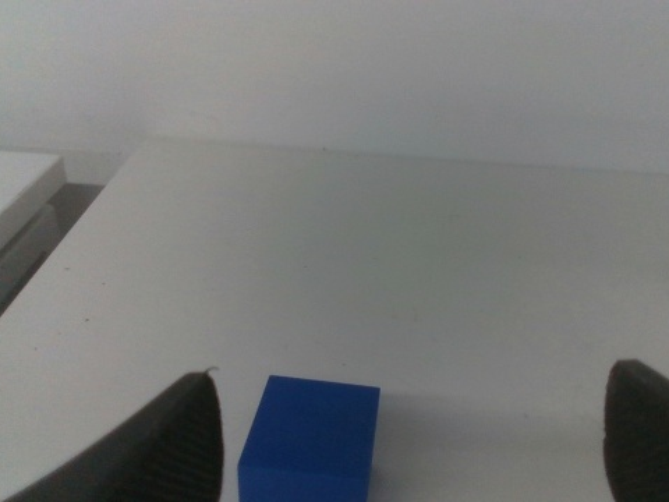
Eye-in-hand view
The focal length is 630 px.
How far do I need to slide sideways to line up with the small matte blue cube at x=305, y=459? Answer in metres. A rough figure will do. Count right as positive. -0.04
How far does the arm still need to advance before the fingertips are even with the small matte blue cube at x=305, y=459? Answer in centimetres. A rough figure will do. 10
